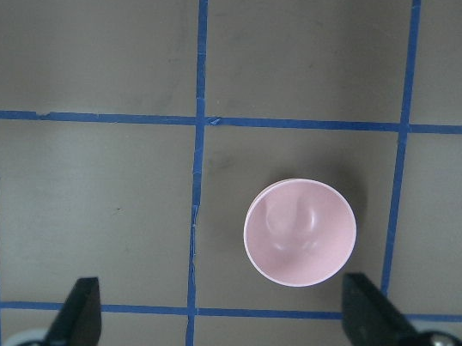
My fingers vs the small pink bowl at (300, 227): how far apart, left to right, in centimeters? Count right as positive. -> 11.9
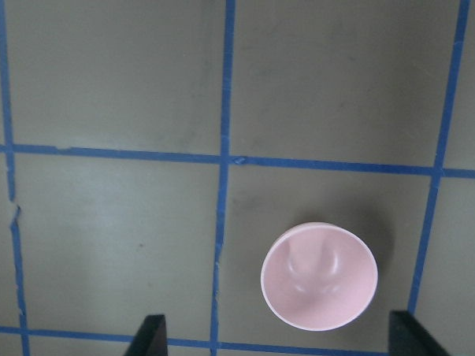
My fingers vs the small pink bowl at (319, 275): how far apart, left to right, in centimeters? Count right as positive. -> 7.0
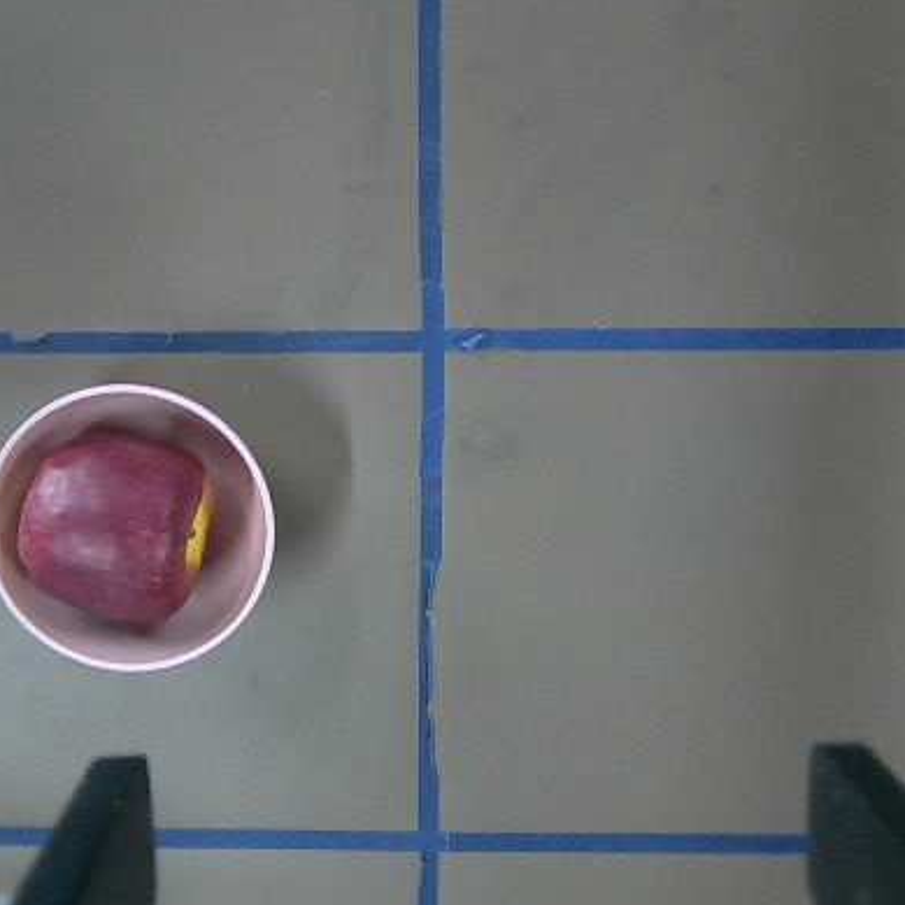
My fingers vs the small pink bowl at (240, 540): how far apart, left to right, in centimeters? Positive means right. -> -8.2
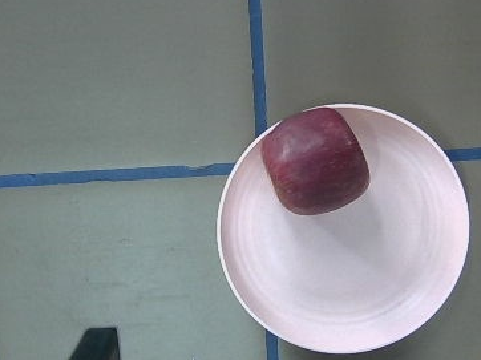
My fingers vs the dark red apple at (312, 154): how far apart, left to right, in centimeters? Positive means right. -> 1.8
